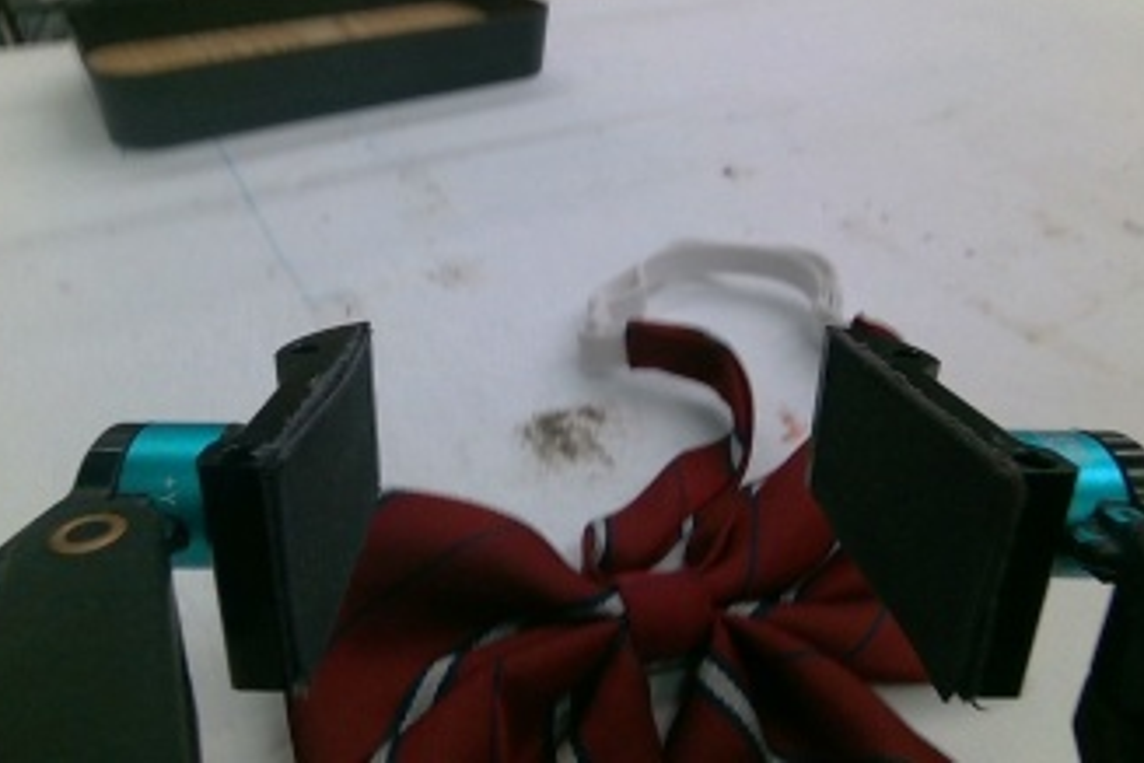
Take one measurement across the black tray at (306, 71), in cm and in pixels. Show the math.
Physical span ≈ 18.8 cm
Opposite edges: (91, 78), (543, 30)
Apparent span = √((543 − 91)² + (78 − 30)²) = 455 px
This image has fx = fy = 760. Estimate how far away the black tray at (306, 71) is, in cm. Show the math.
Distance from the camera = focal length × physical span / apparent span = 760 × 18.8 / 455 = 31.4 cm
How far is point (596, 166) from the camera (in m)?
0.296
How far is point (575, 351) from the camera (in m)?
0.208
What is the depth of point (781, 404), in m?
0.195
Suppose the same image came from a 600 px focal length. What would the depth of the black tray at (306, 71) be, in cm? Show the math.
Distance from the camera = focal length × physical span / apparent span = 600 × 18.8 / 455 = 24.8 cm
